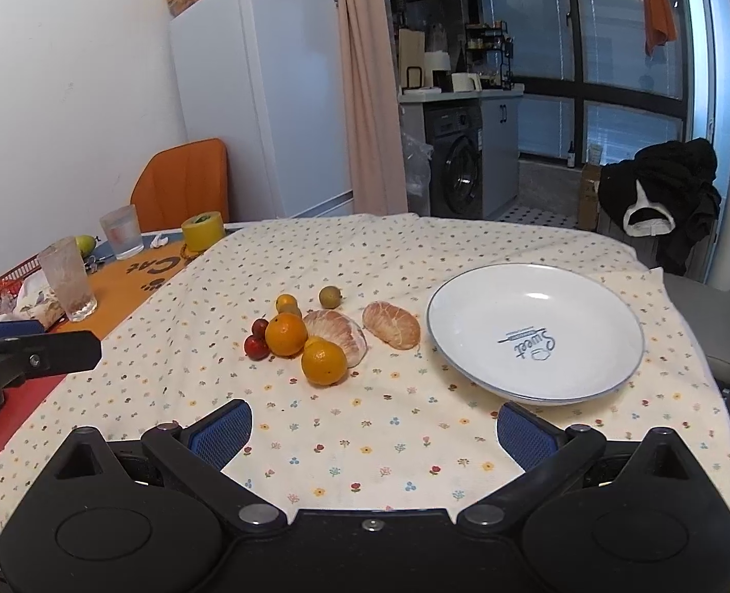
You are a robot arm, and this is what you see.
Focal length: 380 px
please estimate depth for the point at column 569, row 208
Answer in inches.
about 97.5 in
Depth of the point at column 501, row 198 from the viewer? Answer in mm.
about 2505 mm
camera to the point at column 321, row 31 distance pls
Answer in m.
about 1.065 m
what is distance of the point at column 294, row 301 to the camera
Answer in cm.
about 43.6 cm
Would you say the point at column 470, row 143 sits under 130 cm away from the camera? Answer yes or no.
no
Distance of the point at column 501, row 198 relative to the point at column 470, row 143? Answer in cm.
about 67.9 cm
